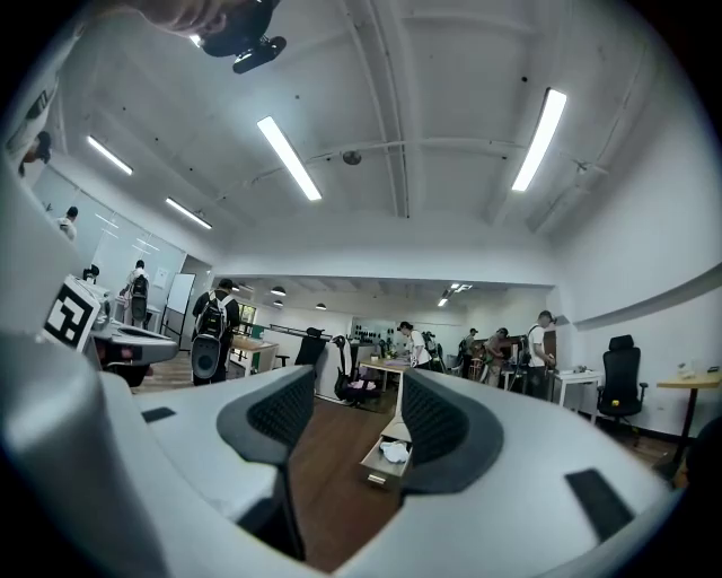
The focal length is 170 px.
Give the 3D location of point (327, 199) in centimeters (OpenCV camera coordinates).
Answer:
(-64.1, -175.0, 320.1)

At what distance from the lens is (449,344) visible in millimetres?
5032

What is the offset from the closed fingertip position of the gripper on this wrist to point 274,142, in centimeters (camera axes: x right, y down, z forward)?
(-86.2, -152.0, 122.6)

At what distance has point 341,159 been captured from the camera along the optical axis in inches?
89.76

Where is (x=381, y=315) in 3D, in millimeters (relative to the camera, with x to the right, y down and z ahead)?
(783, 1047, 5808)

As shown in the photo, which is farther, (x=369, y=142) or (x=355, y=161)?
(x=369, y=142)

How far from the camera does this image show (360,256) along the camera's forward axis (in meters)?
3.10

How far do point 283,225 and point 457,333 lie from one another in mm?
6134

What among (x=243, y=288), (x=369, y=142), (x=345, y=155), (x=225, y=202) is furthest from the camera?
(x=243, y=288)

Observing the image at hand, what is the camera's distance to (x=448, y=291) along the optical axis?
5.00m

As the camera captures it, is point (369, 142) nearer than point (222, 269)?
Yes

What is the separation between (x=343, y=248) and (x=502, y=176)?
296.2 cm

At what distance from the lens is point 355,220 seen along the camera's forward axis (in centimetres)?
336.4

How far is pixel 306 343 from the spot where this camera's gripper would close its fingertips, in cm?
284.1

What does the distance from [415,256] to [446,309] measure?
3455mm

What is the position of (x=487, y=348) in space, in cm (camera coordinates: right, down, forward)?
(261.5, 128.0, 285.7)

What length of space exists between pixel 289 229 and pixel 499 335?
5.29 meters

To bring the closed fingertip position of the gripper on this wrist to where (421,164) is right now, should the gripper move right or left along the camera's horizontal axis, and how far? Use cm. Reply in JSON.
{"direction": "right", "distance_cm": 88.4}

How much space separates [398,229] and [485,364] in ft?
10.63

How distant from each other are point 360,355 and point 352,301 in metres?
3.52

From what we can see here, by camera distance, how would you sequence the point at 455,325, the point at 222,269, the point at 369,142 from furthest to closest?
1. the point at 455,325
2. the point at 222,269
3. the point at 369,142

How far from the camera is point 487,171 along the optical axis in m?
1.84

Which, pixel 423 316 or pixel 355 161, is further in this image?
pixel 423 316

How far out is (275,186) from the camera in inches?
117.14

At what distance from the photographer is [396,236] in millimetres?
3011

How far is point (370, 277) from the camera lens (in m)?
2.92

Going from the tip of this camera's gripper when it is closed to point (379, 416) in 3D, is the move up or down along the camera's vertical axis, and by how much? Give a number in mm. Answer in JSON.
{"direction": "down", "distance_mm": 613}
